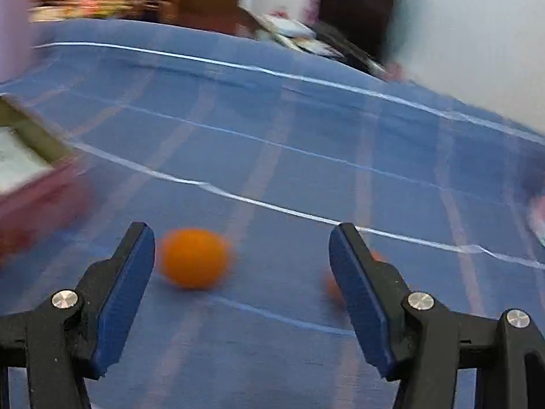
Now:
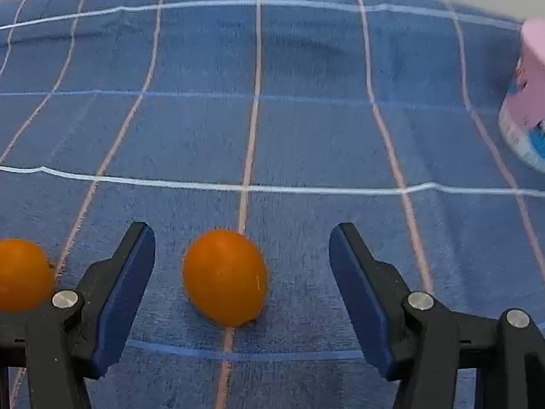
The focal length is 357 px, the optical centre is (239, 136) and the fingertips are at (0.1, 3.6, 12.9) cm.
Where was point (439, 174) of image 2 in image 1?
[484, 243]
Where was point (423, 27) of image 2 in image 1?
[485, 136]
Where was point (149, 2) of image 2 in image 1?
[286, 71]
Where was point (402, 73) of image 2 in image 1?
[464, 169]
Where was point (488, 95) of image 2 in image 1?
[525, 196]
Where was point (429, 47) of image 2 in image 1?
[487, 152]
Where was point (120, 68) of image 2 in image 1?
[252, 118]
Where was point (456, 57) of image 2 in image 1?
[506, 163]
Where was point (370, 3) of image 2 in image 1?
[448, 110]
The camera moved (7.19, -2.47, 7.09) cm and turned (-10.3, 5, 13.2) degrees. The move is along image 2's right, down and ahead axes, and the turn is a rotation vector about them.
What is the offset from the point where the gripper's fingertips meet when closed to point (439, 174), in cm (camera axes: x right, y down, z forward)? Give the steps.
In image 1: (484, 243)
Lens distortion: too large to triangulate
Depth ≈ 19.4 cm
Right of the camera ≈ 12.3 cm
Down from the camera ≈ 2.3 cm
Offset = (right, down, depth) - fingertips = (12.3, 2.3, 19.4) - (0.1, 3.6, 12.9) = (12.2, -1.3, 6.5) cm
Would closing now pinch that exact spot? no
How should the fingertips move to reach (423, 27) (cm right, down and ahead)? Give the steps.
In image 1: (485, 136)
Lens distortion: too large to triangulate
Depth ≈ 26.3 cm
Right of the camera ≈ 15.6 cm
Down from the camera ≈ -9.2 cm
Offset = (right, down, depth) - fingertips = (15.6, -9.2, 26.3) - (0.1, 3.6, 12.9) = (15.5, -12.8, 13.4) cm
Would closing now pinch that exact spot? no
